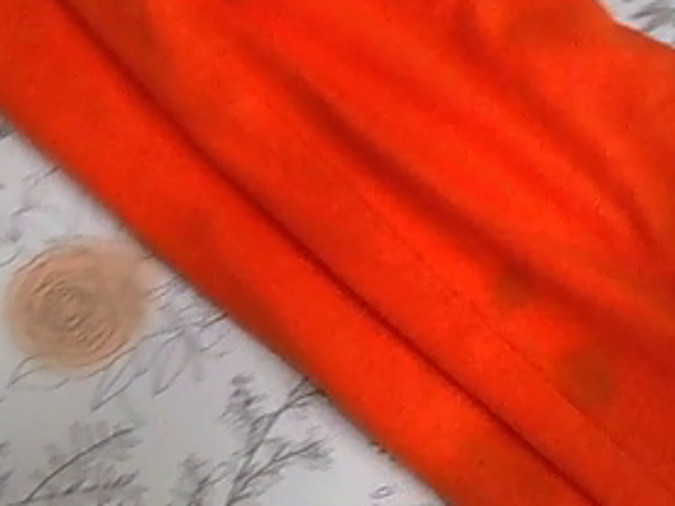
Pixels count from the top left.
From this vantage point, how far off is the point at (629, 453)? 26.3 centimeters
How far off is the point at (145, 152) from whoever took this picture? 28.6 centimeters
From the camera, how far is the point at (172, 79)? 28.9 centimeters
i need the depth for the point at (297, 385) 26.6 centimeters
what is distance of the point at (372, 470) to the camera 25.9 centimeters
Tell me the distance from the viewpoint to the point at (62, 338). 26.5 centimeters
